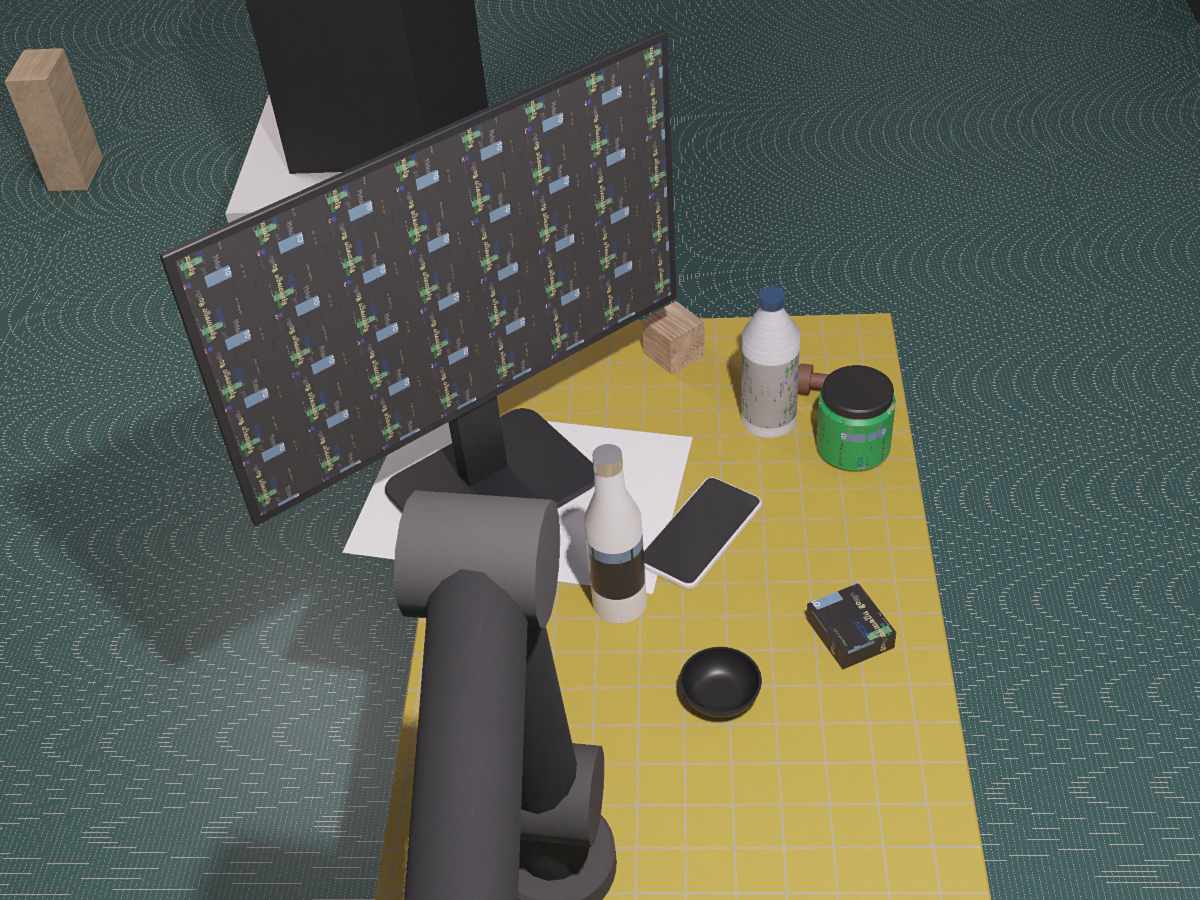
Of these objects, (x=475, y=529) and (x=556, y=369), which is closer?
(x=475, y=529)

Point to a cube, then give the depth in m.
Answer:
(673, 337), 1.824 m

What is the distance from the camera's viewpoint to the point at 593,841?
4.169 ft

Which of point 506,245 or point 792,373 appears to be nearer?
point 506,245

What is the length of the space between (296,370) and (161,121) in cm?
242.3

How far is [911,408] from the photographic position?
2.711 m

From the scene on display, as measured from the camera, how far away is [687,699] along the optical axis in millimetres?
1467

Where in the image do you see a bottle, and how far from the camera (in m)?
(614, 541), 1.482 m

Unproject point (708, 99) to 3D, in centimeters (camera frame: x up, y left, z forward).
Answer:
(85.4, -26.4, 352.2)

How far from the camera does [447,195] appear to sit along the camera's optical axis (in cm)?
144.2

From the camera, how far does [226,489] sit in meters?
2.676

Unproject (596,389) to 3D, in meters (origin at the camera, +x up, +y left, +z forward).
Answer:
(0.077, 0.004, 1.848)

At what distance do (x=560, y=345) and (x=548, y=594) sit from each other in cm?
72.3

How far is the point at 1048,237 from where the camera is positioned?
3052mm

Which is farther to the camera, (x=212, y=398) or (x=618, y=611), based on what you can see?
(x=618, y=611)

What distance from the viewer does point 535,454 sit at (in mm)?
1756

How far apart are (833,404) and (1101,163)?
1.879 metres

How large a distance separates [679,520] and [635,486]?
8.3 centimetres

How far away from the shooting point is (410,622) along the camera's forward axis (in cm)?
242.4
